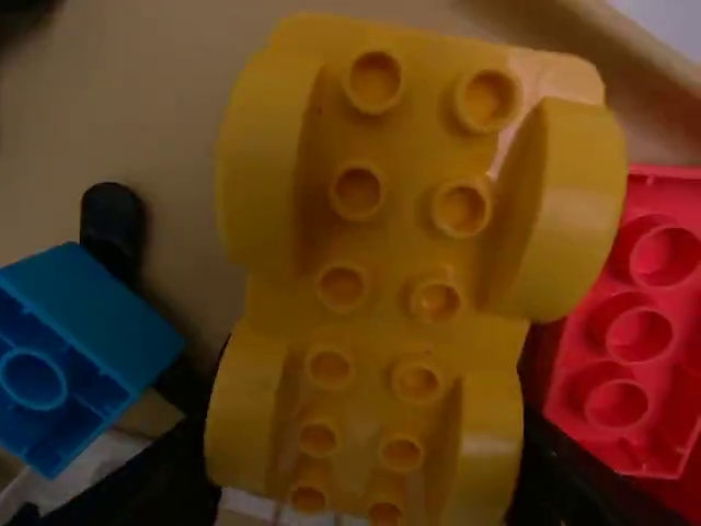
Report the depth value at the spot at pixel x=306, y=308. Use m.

About 0.074 meters

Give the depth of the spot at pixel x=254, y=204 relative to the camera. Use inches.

About 2.4 inches

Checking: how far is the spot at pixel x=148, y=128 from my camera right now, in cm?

About 8.8 centimeters

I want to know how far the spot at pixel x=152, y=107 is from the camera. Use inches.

About 3.4 inches

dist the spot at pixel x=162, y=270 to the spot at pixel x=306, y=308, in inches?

About 1.8 inches

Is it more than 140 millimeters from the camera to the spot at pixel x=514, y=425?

No

